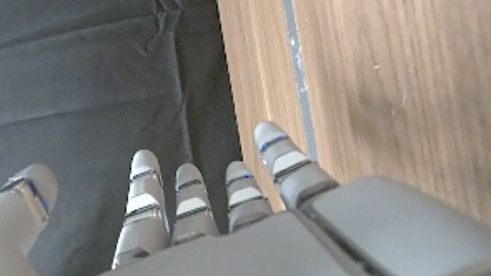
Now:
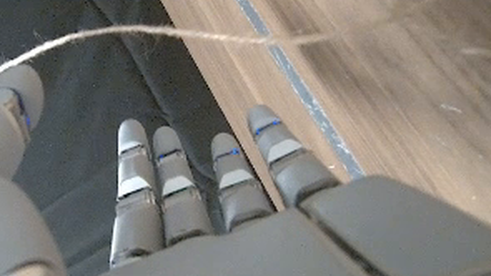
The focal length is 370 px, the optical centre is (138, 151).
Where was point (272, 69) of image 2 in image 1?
out of view
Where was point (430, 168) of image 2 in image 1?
out of view
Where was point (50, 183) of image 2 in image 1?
out of view
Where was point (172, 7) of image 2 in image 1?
out of view
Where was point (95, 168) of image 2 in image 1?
out of view
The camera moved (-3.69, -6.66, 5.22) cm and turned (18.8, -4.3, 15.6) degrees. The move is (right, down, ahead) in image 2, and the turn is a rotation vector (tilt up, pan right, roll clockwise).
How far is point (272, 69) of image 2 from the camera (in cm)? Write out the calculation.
Match in image 1: out of view, so can't triangulate
Depth by eye ≈ 29.9 cm
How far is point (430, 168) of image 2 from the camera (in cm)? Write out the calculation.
Match in image 1: out of view, so can't triangulate
Depth by eye ≈ 17.2 cm
